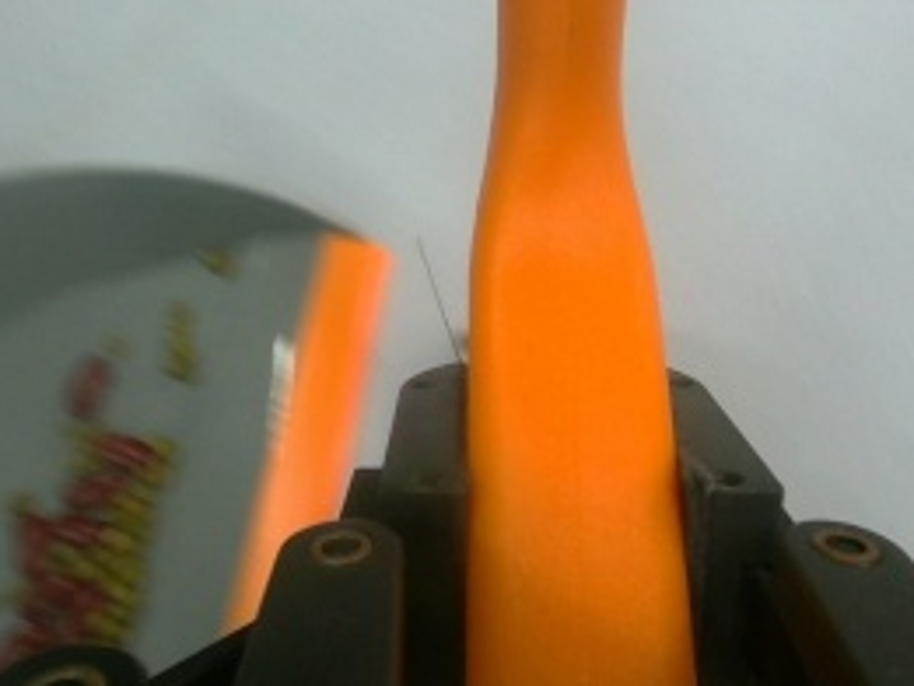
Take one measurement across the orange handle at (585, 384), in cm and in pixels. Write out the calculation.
Real size ≈ 2.3 cm
Endpoints: (471, 388), (667, 382)
Size in pixels = √((667 - 471)² + (388 - 382)²) = 196 px
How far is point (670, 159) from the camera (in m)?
0.204
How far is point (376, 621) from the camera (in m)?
0.061
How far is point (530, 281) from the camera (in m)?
0.093
